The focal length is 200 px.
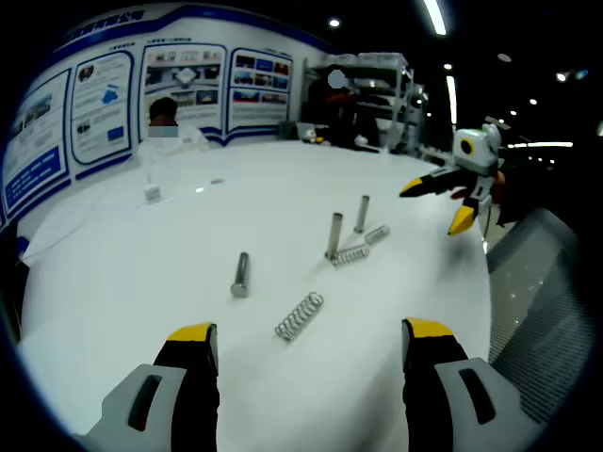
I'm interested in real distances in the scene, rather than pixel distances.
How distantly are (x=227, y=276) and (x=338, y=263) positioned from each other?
0.13 m

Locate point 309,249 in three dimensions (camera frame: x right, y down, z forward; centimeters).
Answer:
(0.5, 2.3, 25.6)

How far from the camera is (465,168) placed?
0.806 ft

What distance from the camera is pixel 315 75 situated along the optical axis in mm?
2422

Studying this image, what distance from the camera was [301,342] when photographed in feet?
0.48

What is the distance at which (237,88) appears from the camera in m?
1.76

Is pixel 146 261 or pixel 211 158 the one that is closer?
pixel 146 261

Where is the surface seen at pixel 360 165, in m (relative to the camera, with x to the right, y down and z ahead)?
(0.226, -0.269, 0.769)

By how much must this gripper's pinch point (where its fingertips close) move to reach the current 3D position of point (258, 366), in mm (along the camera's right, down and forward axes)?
(-39, 44, 7)

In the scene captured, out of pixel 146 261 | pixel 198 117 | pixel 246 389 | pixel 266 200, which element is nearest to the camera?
pixel 246 389

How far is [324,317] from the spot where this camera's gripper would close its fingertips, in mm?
59

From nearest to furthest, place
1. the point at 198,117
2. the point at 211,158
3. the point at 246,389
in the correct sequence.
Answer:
the point at 246,389 → the point at 211,158 → the point at 198,117

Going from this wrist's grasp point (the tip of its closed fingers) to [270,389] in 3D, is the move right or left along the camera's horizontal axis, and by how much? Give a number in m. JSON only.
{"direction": "left", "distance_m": 0.028}

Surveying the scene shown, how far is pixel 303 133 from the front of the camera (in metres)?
1.34

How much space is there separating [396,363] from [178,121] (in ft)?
7.45

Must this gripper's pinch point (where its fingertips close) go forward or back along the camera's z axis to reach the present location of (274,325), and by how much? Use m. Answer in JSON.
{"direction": "forward", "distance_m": 0.042}

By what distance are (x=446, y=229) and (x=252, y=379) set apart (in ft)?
1.37

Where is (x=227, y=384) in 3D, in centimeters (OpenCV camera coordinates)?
(-5.6, 11.1, 10.4)

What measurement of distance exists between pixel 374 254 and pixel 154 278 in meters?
0.28

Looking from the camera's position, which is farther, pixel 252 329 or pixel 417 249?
pixel 417 249

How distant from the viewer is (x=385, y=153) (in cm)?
125.5

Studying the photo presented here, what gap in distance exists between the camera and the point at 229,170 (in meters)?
0.55

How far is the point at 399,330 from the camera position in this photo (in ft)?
0.51

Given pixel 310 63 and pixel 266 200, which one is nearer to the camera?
pixel 266 200

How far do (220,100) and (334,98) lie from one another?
1.27 metres

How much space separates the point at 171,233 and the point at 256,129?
94.30 inches

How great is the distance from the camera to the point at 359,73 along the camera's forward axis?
2.14m
